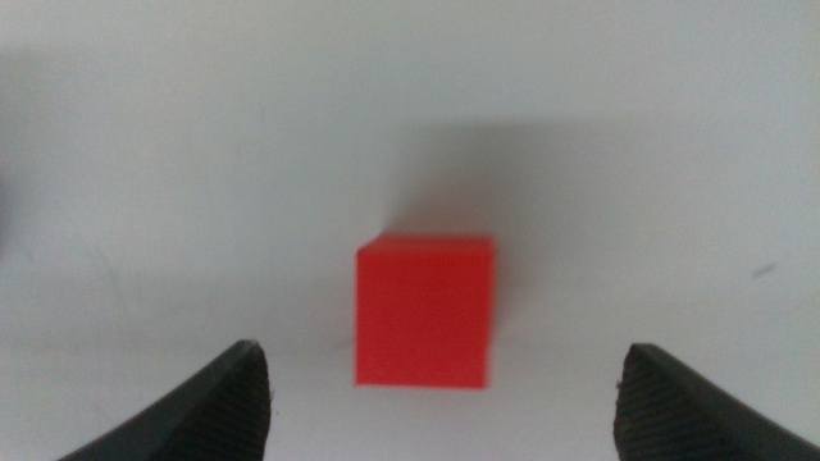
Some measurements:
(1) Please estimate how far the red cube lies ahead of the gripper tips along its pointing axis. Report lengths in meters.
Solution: 0.067
